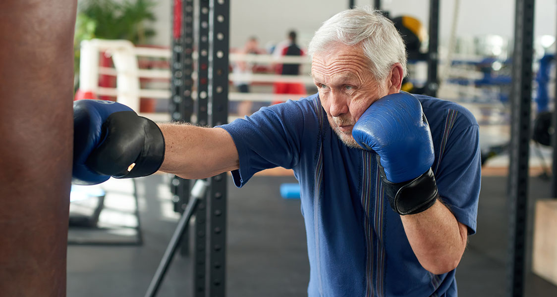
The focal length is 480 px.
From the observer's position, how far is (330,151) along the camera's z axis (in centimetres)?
129

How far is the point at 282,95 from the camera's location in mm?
7316

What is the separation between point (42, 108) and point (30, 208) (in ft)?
0.43

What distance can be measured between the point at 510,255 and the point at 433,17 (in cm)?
177

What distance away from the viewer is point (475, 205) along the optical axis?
48.7 inches

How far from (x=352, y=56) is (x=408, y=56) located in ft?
7.49

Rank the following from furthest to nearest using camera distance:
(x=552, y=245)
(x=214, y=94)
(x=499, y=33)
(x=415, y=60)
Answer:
(x=499, y=33) → (x=415, y=60) → (x=552, y=245) → (x=214, y=94)

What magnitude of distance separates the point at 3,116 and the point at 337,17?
843 millimetres

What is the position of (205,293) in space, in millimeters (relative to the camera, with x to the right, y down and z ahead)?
(-363, 723, 2373)

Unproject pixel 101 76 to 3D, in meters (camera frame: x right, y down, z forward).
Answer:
(-2.72, -1.10, 7.33)

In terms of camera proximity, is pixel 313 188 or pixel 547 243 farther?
pixel 547 243

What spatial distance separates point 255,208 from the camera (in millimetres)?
4422

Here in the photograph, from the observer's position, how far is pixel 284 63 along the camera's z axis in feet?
26.0

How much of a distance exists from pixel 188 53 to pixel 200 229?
1.19 m

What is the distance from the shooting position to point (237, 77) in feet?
27.6

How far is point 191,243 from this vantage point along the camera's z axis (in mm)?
3514

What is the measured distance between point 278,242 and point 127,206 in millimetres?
1496

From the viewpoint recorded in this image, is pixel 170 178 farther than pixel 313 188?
Yes

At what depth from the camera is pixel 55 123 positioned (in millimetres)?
636

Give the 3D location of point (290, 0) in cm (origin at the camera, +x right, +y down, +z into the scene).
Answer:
(34, -432, 1391)

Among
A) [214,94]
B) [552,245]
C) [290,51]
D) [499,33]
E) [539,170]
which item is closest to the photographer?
[214,94]

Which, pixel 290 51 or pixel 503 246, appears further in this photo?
pixel 290 51

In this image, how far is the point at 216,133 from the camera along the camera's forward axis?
4.00ft
